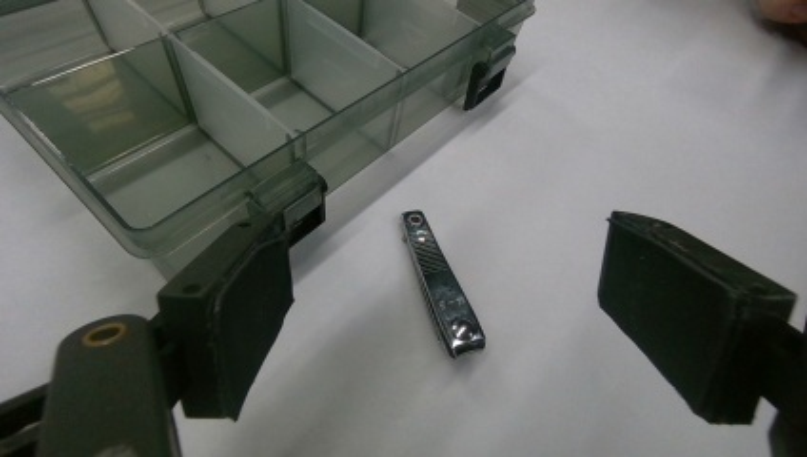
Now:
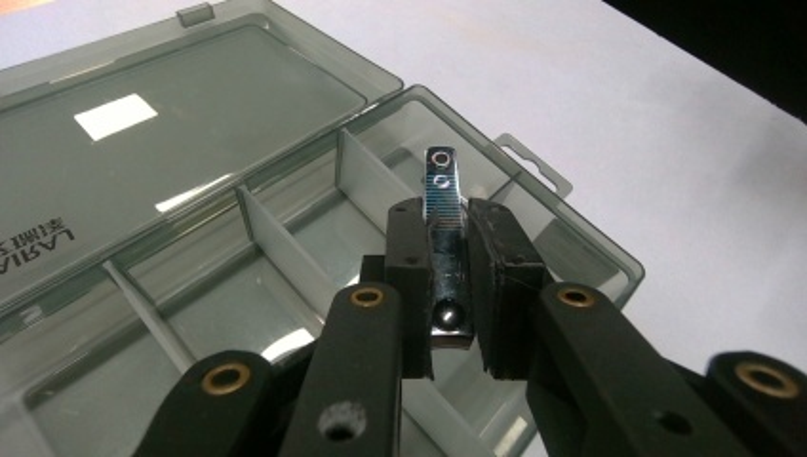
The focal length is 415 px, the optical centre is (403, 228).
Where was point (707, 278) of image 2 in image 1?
[618, 59]
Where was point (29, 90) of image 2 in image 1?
out of view
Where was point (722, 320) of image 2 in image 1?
[630, 83]
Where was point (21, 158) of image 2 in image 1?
out of view
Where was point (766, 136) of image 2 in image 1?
out of view
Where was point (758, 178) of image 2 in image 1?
[668, 0]
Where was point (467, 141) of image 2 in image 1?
out of view
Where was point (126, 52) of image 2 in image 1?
out of view
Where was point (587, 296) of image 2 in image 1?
on the gripper
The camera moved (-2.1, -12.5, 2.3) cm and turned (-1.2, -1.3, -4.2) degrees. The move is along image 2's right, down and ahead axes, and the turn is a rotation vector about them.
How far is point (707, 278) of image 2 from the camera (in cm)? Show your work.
Match in image 1: (618, 59)
Lens distortion: small
Without the rotation = (618, 59) rotated by (1.2, 1.3, 4.2) degrees = (644, 64)
Shift in y = 64 - 278 = -214 px
Pixels from centre = 64 - 228 = -164 px
Depth = (focal length * move down - pixels from centre * move ahead) / shift = (415 * (-12.5) - (-164) * 2.3) / (-214) = (-5187.5 - (-377.2)) / (-214) = -4810.3 / (-214) = 22.5 cm
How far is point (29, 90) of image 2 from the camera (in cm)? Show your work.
Match in image 1: out of view, so can't triangulate
Depth ≈ 20.0 cm
